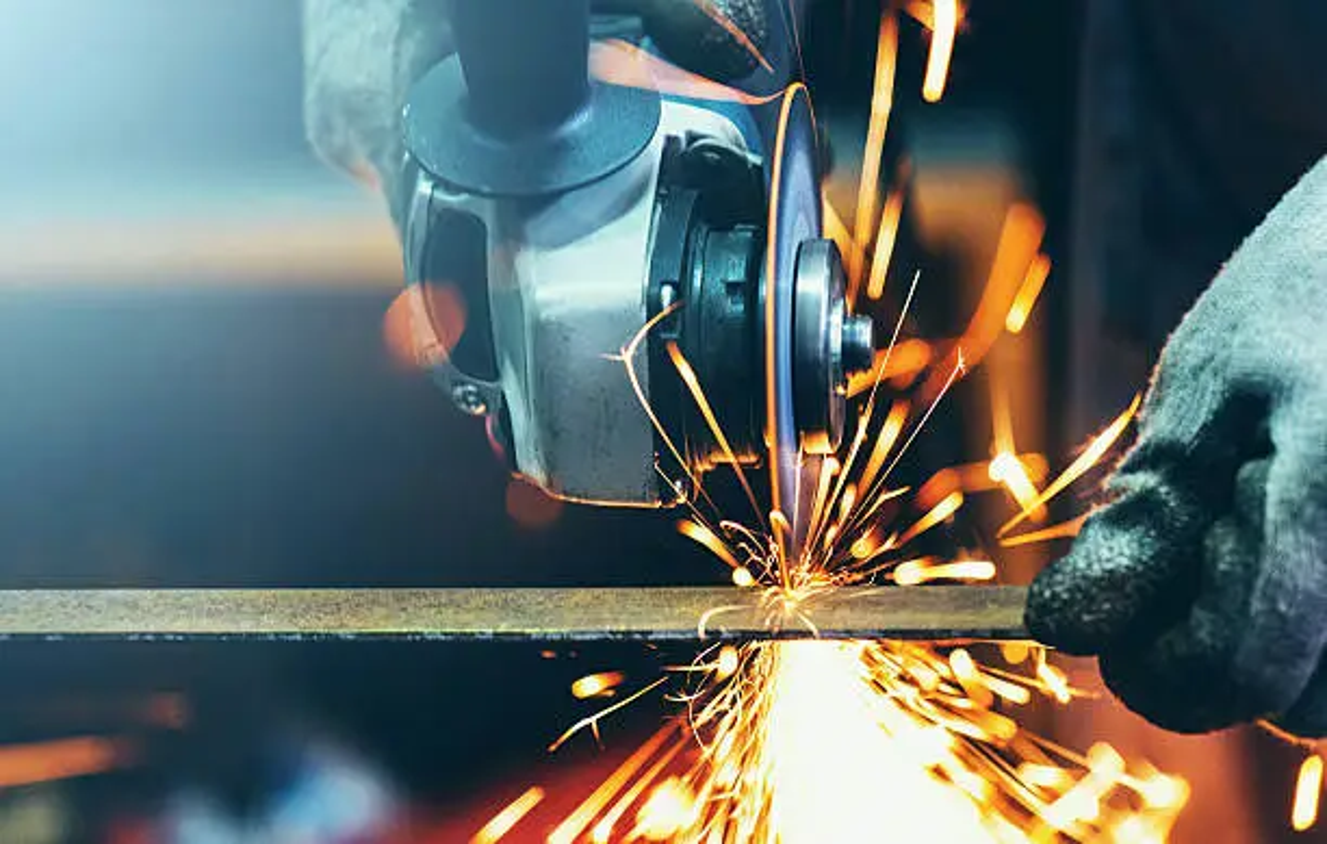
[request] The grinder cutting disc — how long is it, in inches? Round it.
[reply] About 5 inches.
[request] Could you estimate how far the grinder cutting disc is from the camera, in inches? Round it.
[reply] About 18 inches.
